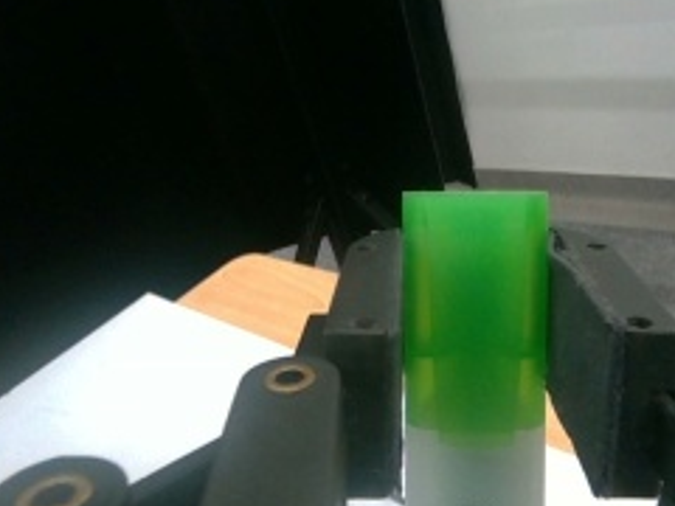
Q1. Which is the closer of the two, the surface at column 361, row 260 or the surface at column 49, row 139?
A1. The surface at column 361, row 260 and the surface at column 49, row 139 differ in depth, and the closer of them is the surface at column 361, row 260.

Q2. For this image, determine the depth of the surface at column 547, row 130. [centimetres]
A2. The surface at column 547, row 130 has a depth from the camera of 167.0 cm.

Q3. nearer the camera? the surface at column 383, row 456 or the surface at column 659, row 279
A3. Of the surface at column 383, row 456 and the surface at column 659, row 279, the one in front from the camera's view is the surface at column 383, row 456.

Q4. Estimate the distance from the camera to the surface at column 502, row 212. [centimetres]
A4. In this image, the depth of the surface at column 502, row 212 is roughly 8.8 cm.

